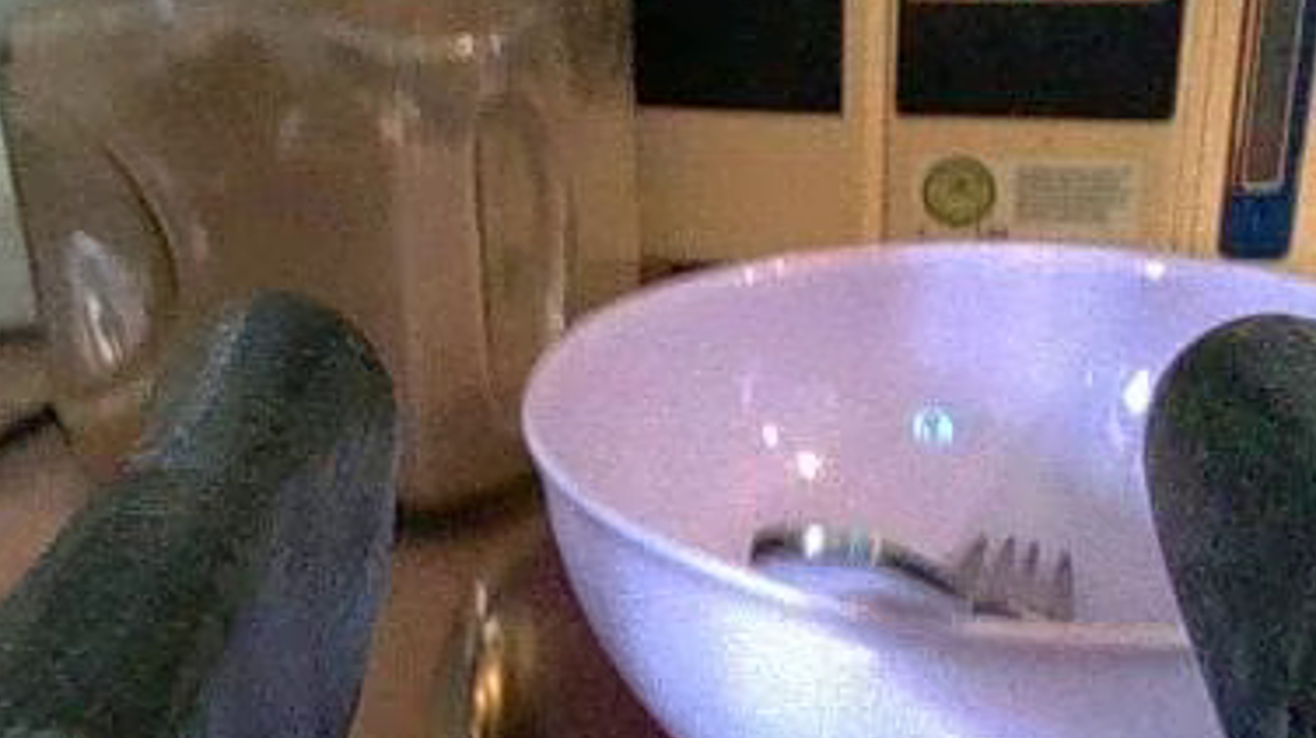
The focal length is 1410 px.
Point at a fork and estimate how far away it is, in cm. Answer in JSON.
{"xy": [1002, 571], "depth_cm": 24.8}
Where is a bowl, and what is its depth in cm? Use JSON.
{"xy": [918, 393], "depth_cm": 26.4}
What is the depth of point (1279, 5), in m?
0.345
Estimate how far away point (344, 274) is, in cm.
27.5
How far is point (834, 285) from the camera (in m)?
0.265
